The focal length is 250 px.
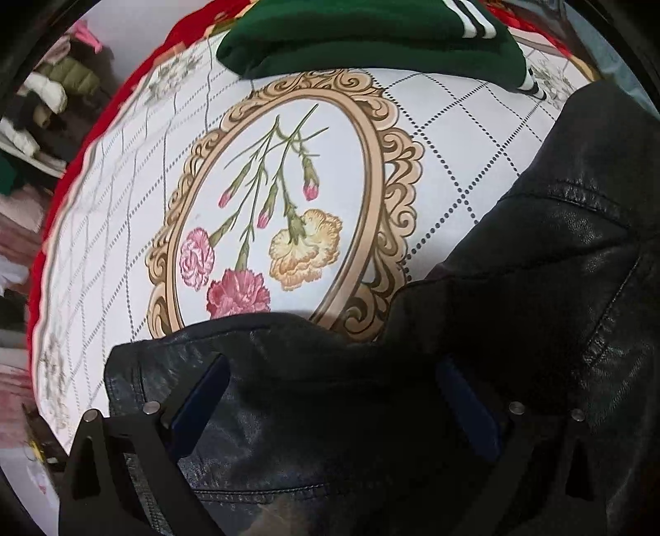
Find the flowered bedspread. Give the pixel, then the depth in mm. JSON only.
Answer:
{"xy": [288, 185], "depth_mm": 198}

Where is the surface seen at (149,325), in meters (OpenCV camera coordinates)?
(-0.178, 0.045, 0.197)

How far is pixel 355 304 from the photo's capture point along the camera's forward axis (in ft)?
0.56

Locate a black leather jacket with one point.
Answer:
(536, 288)

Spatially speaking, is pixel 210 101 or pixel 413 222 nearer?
pixel 413 222

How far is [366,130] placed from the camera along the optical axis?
201 millimetres

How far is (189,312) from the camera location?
19.0 cm

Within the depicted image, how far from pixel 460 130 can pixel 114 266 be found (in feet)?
1.35

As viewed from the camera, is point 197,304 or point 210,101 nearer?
point 197,304

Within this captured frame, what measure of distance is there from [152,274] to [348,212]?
201 mm

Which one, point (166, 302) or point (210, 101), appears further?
point (210, 101)

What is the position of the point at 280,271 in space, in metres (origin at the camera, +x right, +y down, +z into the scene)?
(-0.038, -0.006, 0.184)

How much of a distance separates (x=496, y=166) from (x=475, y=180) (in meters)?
0.03

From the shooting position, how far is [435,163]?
18.3 cm

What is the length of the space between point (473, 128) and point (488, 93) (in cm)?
8.5

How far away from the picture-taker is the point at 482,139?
18.0cm

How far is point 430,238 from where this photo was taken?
0.564ft

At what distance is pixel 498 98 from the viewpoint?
0.19 m

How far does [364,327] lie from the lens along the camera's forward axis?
0.548 ft
